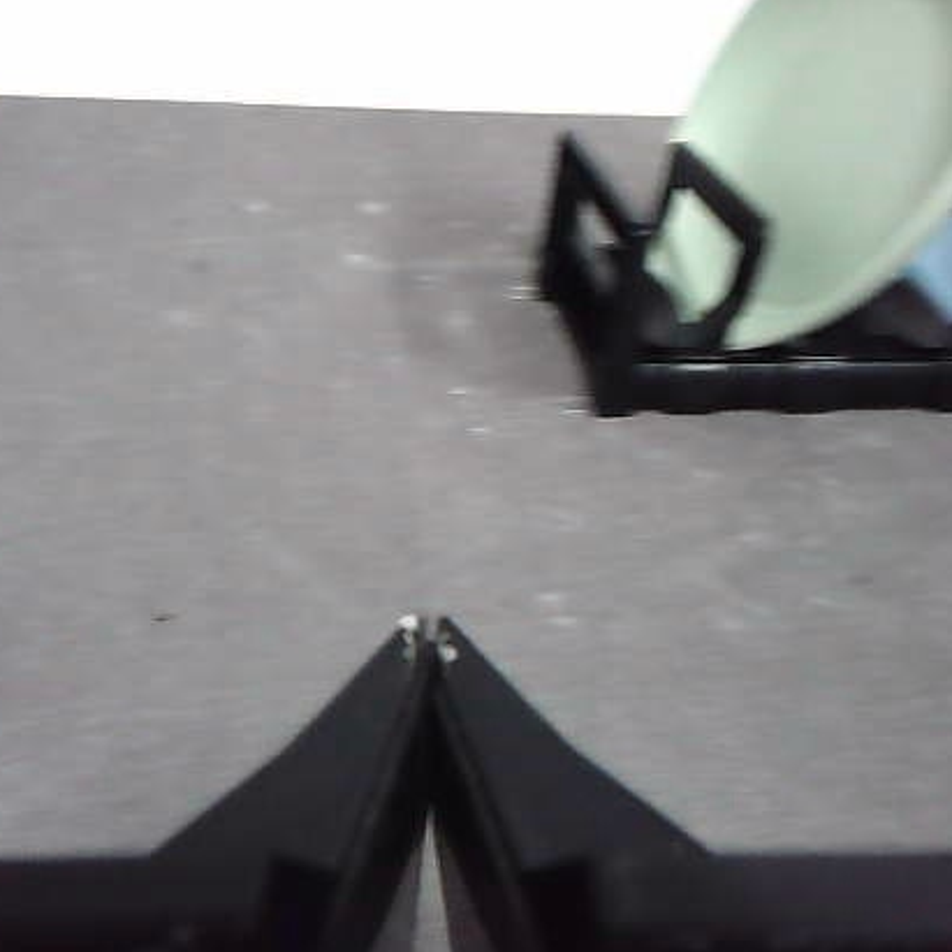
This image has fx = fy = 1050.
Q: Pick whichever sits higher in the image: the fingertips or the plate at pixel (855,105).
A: The plate at pixel (855,105).
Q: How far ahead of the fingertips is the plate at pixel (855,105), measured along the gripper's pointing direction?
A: Roughly 13.7 inches.
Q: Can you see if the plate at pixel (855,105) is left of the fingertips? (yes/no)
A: no
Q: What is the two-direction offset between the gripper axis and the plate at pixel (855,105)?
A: 7.0 inches right / 1.9 inches up.
